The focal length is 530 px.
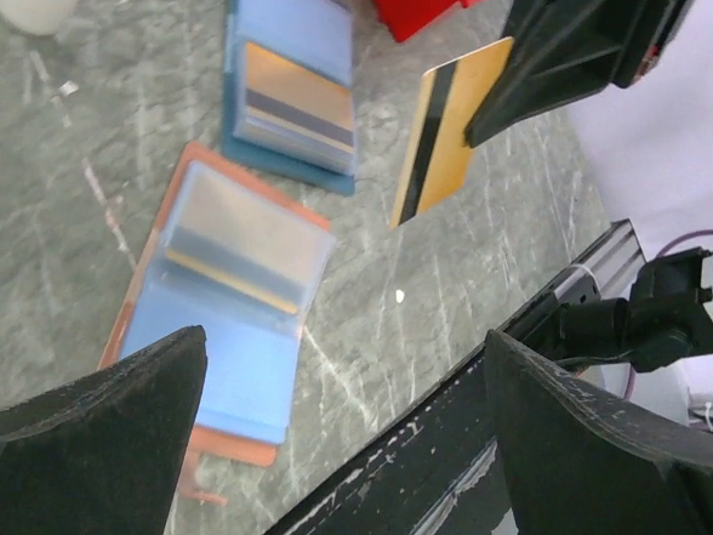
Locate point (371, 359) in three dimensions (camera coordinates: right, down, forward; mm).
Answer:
(10, 63, 359)

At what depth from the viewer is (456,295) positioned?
43.7 cm

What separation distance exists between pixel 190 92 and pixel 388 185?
0.162 meters

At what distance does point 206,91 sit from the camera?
1.050ft

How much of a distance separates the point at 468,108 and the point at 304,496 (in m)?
0.230

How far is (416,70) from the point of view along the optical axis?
0.469 metres

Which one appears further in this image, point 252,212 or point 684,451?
point 252,212

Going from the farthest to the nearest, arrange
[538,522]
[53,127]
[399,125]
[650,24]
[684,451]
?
1. [399,125]
2. [53,127]
3. [650,24]
4. [538,522]
5. [684,451]

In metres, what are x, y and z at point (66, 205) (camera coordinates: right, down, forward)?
(-0.140, -0.030, 0.254)

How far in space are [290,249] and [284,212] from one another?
0.022 m

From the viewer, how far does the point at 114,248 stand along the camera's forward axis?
0.866ft

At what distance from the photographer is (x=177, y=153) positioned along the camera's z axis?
0.981 feet

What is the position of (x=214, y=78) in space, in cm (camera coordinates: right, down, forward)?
(-8.8, -11.7, 32.6)

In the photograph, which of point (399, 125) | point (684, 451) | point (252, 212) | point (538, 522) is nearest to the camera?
point (684, 451)

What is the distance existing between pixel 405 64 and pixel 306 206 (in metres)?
0.191

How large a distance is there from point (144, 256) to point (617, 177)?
2.168 ft

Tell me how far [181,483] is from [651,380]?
0.620 metres

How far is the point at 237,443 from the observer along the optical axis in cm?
27.3

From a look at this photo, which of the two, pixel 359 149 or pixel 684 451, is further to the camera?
pixel 359 149

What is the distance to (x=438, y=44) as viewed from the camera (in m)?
0.503

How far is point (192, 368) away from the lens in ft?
0.454

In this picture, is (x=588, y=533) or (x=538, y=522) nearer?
(x=588, y=533)

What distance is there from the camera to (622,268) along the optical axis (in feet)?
2.217
